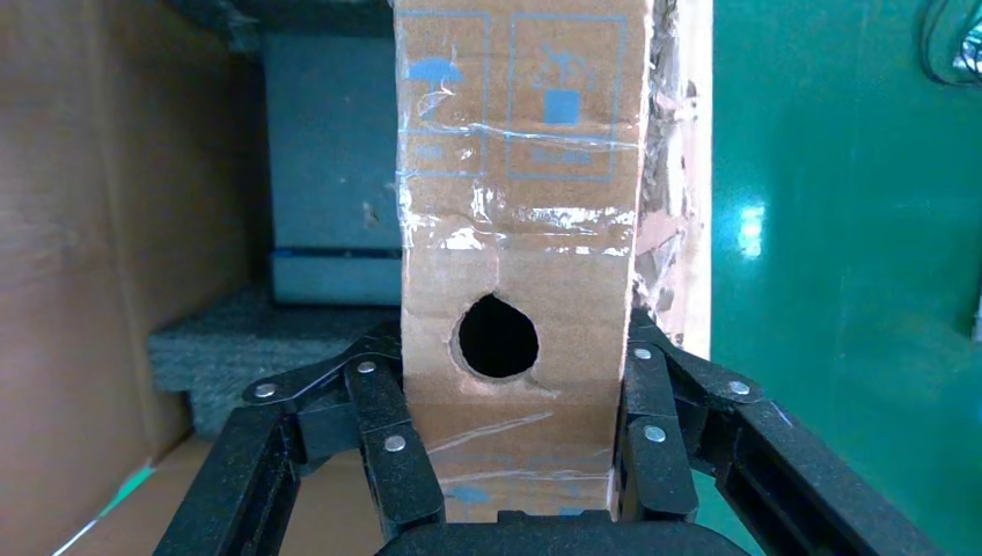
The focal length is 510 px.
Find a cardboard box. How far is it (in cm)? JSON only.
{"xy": [522, 70], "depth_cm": 9.7}
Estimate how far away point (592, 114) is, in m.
0.099
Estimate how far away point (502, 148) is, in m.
0.101
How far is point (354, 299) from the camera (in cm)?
41.3
